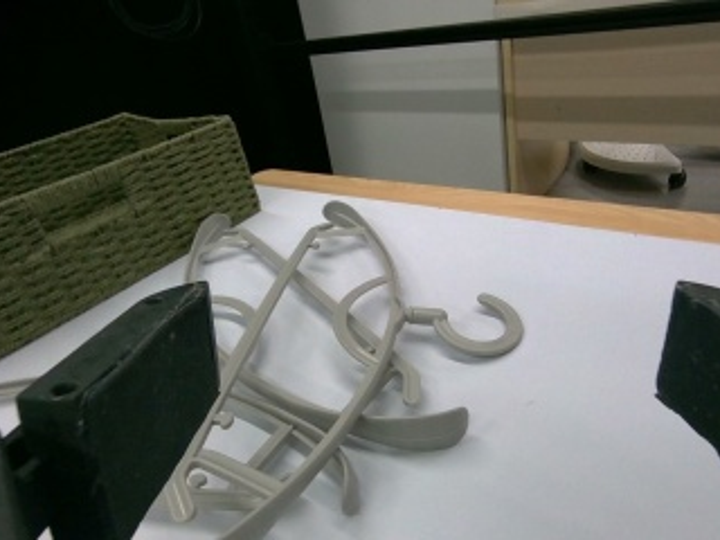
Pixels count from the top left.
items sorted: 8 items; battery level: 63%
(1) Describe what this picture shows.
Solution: Some grey plastic clothes hangers lie tangled on a white tabletop beside a green woven basket, with two dark gripper fingers at the sides of the view.
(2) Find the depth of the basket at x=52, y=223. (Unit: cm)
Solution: 46.1 cm
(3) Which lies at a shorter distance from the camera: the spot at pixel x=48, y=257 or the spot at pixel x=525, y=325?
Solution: the spot at pixel x=525, y=325
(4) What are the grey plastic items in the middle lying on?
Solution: A white tabletop
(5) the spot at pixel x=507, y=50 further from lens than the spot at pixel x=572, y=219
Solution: yes
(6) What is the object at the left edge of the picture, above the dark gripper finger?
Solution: It is a green woven basket.
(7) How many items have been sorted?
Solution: 8 items
